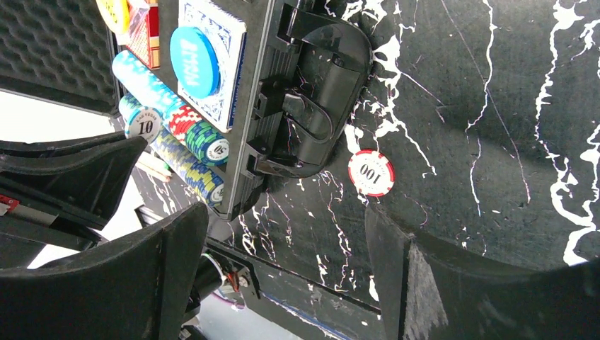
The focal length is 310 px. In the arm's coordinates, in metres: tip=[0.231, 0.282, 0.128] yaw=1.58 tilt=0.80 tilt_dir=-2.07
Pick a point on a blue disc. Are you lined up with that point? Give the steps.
Blue disc: pixel (194, 63)
Spot straight below the gripper: (392, 139)
Offset right in the picture: about -0.119 m
Offset up in the picture: about 0.050 m
Picture right, in the arm's axes = (cos(yaw), sin(yaw)) = (cos(1.58), sin(1.58)) = (-0.009, 1.000)
Picture up, in the arm's axes = (-sin(yaw), cos(yaw)) = (-1.000, -0.009)
Move = offset right * picture right + offset up * picture up = -0.119 * (-0.009, 1.000) + 0.050 * (-1.000, -0.009) = (-0.049, -0.119) m
Target = tip + move = (0.231, 0.282) + (-0.049, -0.119) = (0.182, 0.163) m
Length of the move = sqrt((-0.049)^2 + (-0.119)^2) = 0.129 m
Lined up (within 0.02 m)? 0.129 >= 0.02, so no
